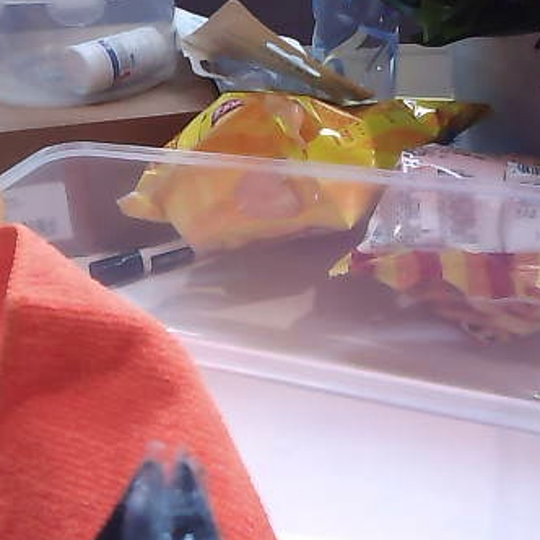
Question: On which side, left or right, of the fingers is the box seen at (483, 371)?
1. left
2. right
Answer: 2. right

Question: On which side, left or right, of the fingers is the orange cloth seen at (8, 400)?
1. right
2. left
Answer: 2. left

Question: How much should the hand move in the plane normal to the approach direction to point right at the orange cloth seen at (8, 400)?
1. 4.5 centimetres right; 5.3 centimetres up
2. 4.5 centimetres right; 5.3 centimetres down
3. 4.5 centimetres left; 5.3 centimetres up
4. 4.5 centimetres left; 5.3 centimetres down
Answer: 4. 4.5 centimetres left; 5.3 centimetres down

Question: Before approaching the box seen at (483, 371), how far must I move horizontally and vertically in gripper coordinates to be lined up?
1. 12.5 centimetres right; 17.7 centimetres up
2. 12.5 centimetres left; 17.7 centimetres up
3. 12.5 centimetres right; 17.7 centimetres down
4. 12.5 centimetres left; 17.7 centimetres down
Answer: 3. 12.5 centimetres right; 17.7 centimetres down

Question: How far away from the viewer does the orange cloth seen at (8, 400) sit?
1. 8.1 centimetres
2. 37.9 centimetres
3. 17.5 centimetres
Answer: 3. 17.5 centimetres

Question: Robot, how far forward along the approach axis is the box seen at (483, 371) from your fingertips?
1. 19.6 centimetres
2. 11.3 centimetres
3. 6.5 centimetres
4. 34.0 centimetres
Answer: 1. 19.6 centimetres

